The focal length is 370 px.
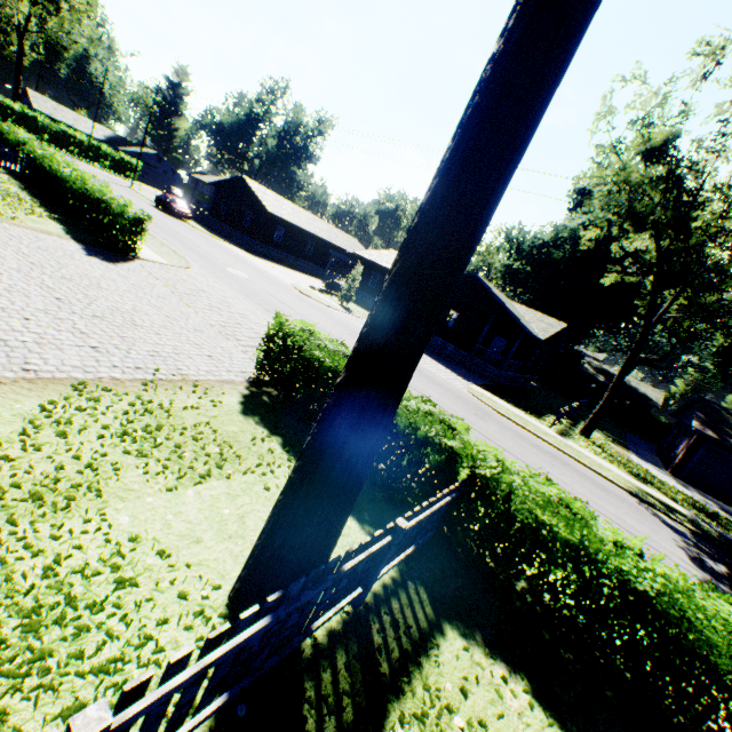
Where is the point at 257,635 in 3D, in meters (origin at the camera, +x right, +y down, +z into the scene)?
(-0.79, 1.96, 2.66)

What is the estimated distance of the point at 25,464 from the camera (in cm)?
426

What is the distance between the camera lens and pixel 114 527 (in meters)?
4.04

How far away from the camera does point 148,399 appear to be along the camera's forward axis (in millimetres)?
6367

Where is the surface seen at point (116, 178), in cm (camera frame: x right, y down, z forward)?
(-3188, -2385, 4669)

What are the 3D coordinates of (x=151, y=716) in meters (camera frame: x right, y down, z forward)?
(-1.28, 2.09, 2.18)

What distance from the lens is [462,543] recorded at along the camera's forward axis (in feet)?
19.4

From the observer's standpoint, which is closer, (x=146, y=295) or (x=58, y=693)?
(x=58, y=693)

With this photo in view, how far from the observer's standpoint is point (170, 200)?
118 feet

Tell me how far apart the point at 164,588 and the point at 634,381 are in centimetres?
6660

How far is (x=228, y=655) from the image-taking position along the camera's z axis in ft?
8.06

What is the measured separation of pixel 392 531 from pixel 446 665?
1.74 meters

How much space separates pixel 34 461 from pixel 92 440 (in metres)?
0.67

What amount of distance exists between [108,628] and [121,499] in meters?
1.61

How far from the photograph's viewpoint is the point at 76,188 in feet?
53.4

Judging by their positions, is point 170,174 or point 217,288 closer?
point 217,288

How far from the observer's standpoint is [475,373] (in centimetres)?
2789

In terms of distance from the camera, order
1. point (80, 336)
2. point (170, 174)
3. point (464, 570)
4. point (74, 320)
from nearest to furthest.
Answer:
point (464, 570) → point (80, 336) → point (74, 320) → point (170, 174)

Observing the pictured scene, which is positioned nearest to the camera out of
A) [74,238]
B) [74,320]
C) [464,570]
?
[464,570]

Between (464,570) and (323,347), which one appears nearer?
(464,570)

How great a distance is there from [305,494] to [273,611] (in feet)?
2.97

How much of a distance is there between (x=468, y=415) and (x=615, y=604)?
10838mm

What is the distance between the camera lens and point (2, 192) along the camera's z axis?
15.3 m
